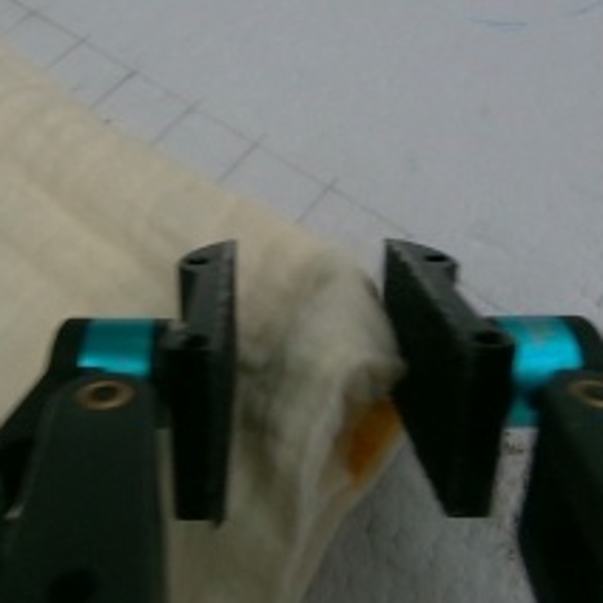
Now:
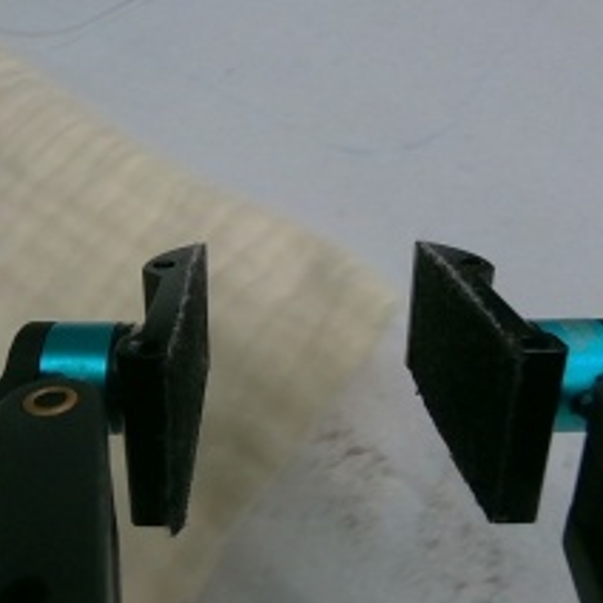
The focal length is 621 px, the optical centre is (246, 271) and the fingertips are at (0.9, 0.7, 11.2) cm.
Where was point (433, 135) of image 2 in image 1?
out of view
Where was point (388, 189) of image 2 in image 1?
[548, 74]
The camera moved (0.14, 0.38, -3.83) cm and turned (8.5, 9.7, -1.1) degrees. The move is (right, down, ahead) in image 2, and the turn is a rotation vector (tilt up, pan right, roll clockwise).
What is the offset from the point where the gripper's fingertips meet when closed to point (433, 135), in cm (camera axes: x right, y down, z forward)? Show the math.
In image 1: out of view, so can't triangulate
Depth by eye ~ 21.1 cm
Right of the camera = (x - centre x) * depth / focal length = (433 - 246) * 21.1 / 621 = 6.4 cm
Down from the camera = (y - centre y) * depth / focal length = (135 - 271) * 21.1 / 621 = -4.6 cm
From the fingertips = (right, down, depth) - fingertips = (6.4, -4.6, 21.1) - (0.9, 0.7, 11.2) = (5.5, -5.3, 9.9) cm
Between the fingers? no
